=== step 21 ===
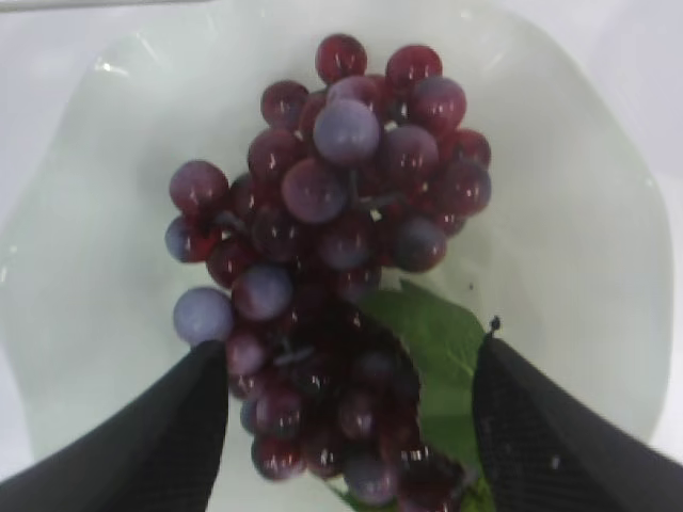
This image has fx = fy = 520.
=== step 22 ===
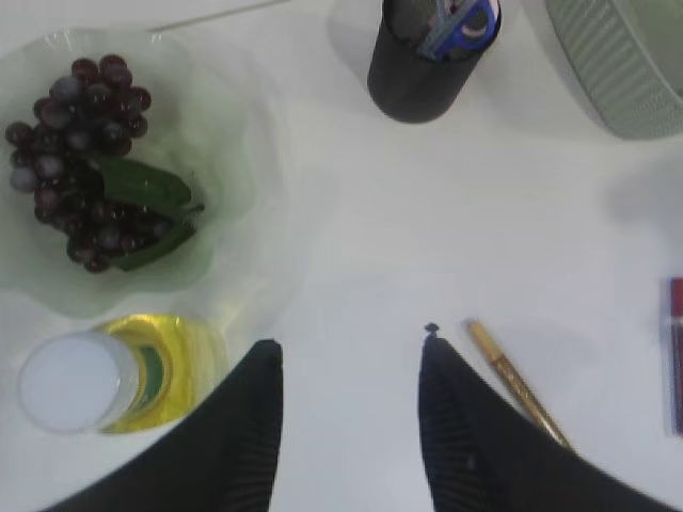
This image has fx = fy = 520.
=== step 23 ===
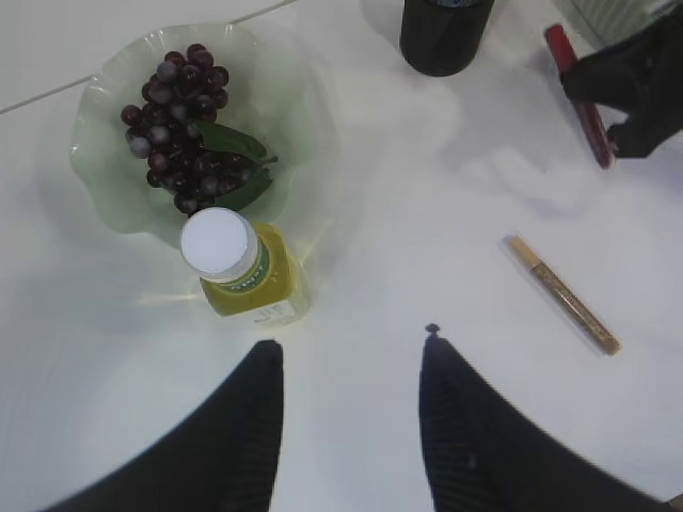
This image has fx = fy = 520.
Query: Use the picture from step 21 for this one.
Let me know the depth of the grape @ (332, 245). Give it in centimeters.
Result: 15.0 centimeters
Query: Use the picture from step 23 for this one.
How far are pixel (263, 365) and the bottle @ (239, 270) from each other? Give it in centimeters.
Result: 19.8 centimeters
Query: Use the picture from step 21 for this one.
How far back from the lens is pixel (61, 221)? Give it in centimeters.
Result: 17.9 centimeters
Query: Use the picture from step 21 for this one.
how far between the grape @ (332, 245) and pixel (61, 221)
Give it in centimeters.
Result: 9.7 centimeters
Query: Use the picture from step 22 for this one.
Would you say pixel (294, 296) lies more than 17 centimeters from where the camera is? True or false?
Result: True
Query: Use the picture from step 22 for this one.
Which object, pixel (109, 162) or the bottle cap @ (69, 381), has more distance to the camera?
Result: Pixel (109, 162)
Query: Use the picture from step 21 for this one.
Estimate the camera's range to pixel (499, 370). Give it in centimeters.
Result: 10.2 centimeters
